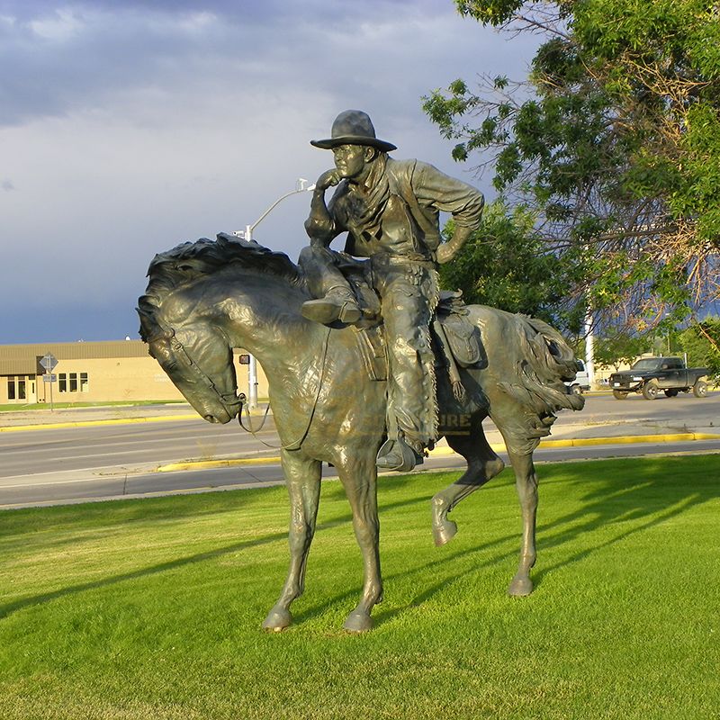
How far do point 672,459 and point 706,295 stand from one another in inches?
227

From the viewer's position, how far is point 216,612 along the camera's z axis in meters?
7.04

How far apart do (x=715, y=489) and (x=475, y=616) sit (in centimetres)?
771

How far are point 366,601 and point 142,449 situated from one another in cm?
1879

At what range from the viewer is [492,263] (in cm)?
1166

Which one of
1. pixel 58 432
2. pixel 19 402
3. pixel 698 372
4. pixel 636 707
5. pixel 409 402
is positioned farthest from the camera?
pixel 19 402

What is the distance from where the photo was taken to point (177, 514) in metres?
13.3

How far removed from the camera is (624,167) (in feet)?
38.6

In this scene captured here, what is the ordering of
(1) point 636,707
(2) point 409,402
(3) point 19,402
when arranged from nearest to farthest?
(1) point 636,707, (2) point 409,402, (3) point 19,402

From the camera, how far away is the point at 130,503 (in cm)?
1423

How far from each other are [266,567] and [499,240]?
505cm

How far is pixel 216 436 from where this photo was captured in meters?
27.4

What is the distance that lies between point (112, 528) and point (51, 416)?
34651 millimetres

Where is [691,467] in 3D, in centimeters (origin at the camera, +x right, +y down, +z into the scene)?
(533, 173, 1542)

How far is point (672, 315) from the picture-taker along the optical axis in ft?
35.4

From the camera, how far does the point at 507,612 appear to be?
681 cm

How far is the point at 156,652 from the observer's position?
20.1ft

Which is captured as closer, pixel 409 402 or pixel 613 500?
pixel 409 402

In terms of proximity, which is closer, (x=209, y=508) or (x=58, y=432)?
(x=209, y=508)

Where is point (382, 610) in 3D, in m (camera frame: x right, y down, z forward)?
(0.17, 1.82, 6.96)

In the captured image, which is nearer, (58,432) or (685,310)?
(685,310)

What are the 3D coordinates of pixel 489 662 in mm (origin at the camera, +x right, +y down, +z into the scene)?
(761, 1784, 5652)

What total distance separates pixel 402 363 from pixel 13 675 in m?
3.07
